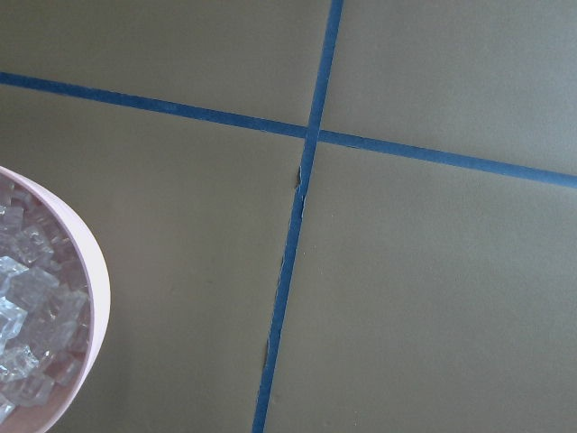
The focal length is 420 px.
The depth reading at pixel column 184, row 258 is 14.0 in.
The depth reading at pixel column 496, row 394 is 14.3 in.
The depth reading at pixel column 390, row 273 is 14.1 in.
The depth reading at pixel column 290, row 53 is 13.8 in.
